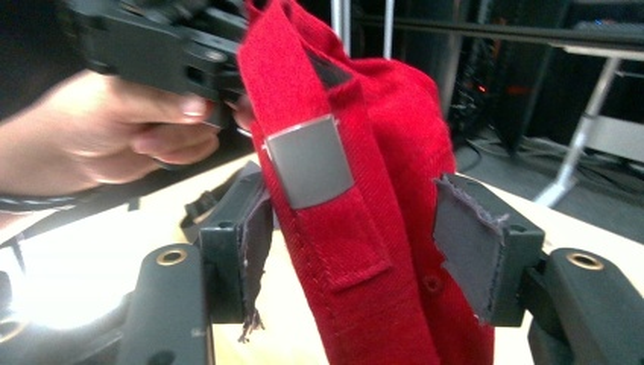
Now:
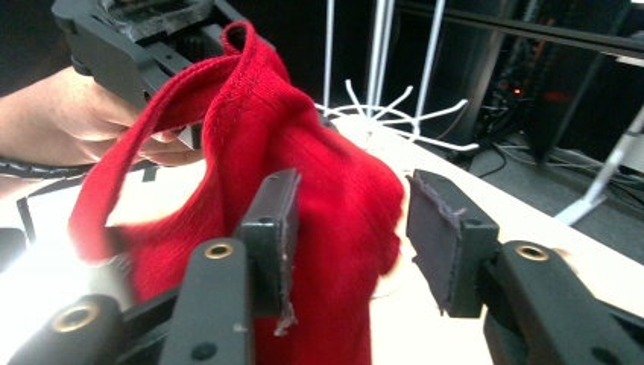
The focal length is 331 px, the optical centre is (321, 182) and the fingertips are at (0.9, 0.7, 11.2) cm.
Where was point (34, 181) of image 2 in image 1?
[26, 214]
